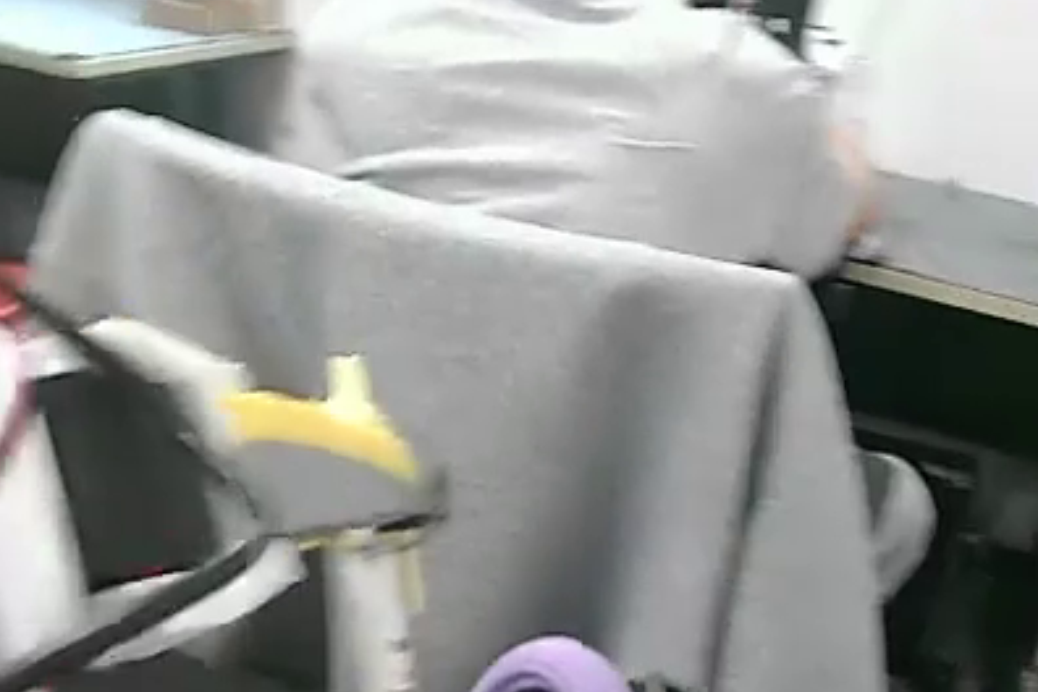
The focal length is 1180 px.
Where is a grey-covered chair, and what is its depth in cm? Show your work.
Pixel: (525, 420)
Edge pixels: (422, 683), (533, 230)
Size in the image = sqrt((533 - 422)^2 + (683 - 230)^2) = 466 px
Real size ≈ 29.0 cm
Depth = focal length * real size / size in the image = 1180 * 29.0 / 466 = 73.4 cm
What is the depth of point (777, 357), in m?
0.68
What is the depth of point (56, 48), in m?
1.59
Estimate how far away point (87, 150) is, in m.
0.71
